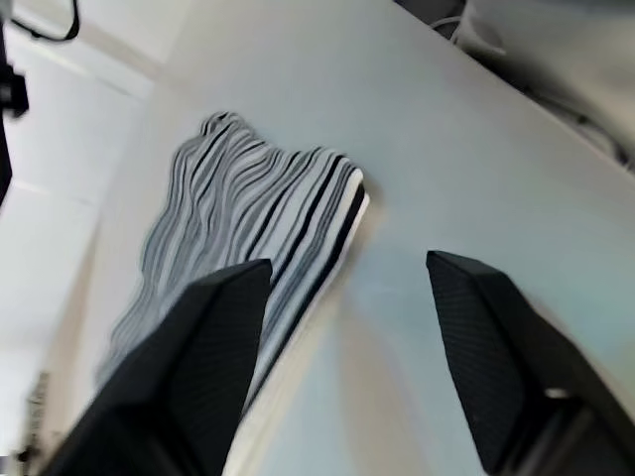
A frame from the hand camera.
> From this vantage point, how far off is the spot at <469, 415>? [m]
0.073 m
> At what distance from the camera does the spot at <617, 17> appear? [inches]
4.5 in
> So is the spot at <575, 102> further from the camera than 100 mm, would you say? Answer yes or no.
Yes
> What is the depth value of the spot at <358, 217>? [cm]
15.7 cm
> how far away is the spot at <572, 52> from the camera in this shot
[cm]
13.4 cm
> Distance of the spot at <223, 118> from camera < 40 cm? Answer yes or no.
Yes
